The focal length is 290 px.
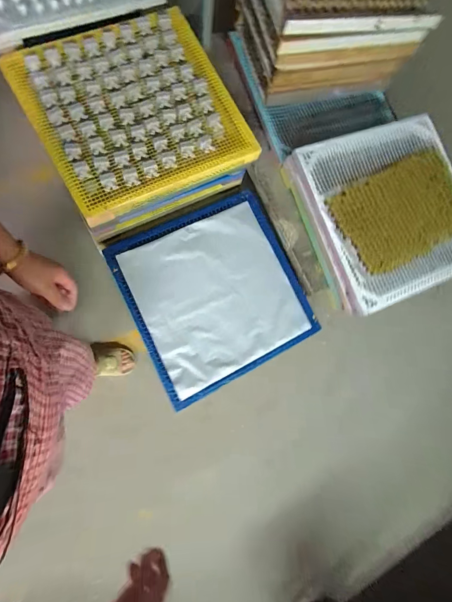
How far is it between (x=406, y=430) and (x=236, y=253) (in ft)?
4.079

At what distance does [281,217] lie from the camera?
114.9 cm

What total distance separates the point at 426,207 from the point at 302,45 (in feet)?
2.328

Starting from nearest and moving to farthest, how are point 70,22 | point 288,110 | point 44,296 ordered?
point 44,296 < point 70,22 < point 288,110

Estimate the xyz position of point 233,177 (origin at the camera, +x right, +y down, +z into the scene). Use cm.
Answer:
(2.5, -48.6, 110.0)

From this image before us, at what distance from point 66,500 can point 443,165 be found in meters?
1.974

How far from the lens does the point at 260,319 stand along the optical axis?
1.069 m

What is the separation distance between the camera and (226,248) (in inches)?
42.46

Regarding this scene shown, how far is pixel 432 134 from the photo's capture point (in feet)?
3.528

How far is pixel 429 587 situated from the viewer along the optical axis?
4.429 ft

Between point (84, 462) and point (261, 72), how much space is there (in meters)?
1.745

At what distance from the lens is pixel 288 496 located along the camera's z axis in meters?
1.414

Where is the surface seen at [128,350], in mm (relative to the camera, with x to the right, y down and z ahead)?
(-384, 189, 1140)

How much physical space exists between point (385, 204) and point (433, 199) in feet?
0.686

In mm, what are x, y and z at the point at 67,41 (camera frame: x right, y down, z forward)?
(-511, -837, 872)

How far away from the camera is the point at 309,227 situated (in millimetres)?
1084

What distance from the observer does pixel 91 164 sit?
84.0cm

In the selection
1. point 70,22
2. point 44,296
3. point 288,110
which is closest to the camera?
point 44,296

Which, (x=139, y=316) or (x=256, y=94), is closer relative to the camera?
(x=139, y=316)

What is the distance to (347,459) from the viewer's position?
1453 millimetres

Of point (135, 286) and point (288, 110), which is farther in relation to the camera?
point (288, 110)

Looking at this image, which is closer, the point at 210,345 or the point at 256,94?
the point at 210,345

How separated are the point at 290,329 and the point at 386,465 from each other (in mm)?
893
